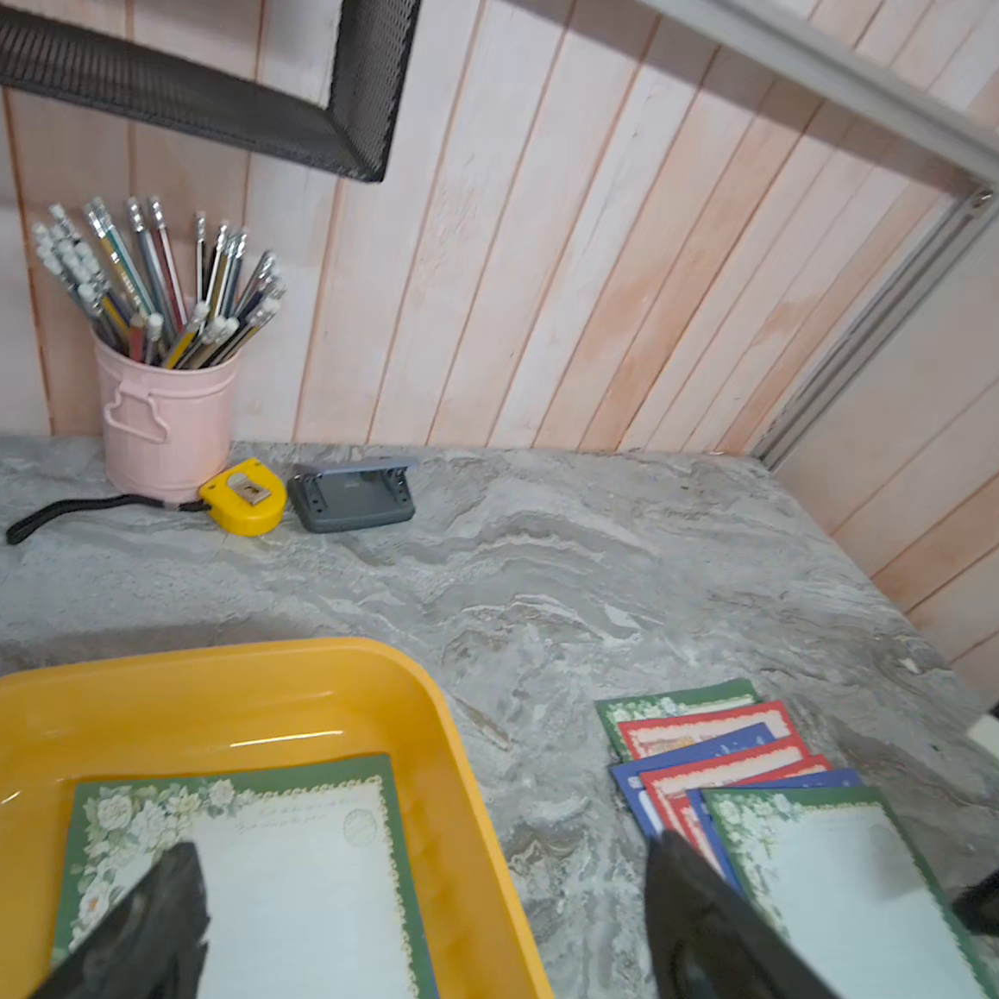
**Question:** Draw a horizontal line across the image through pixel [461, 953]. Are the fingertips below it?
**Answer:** no

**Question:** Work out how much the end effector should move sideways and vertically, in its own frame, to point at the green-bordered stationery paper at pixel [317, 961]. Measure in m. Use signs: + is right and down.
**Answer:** [-0.052, 0.211]

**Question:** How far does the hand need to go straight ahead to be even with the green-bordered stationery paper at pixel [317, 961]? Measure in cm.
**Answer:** 9.9

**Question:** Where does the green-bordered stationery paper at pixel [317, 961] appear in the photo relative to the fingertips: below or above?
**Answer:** below

